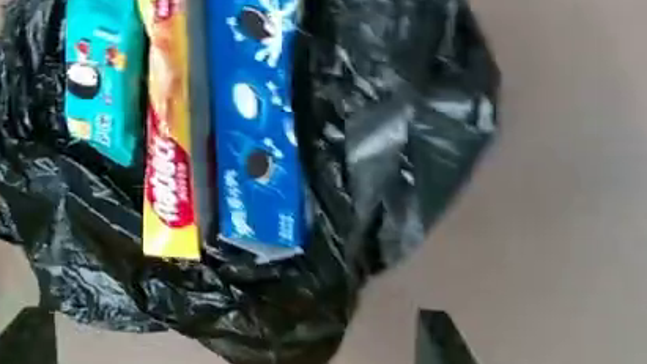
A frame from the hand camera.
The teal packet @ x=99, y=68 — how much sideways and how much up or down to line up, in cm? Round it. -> Left 11 centimeters / up 5 centimeters.
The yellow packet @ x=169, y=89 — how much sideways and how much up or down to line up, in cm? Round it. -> Left 5 centimeters / up 5 centimeters.
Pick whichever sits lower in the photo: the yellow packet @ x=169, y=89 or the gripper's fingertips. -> The gripper's fingertips.
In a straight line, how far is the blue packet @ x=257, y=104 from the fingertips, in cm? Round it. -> 20 centimeters.
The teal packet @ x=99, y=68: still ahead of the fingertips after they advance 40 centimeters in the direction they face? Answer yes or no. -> No.
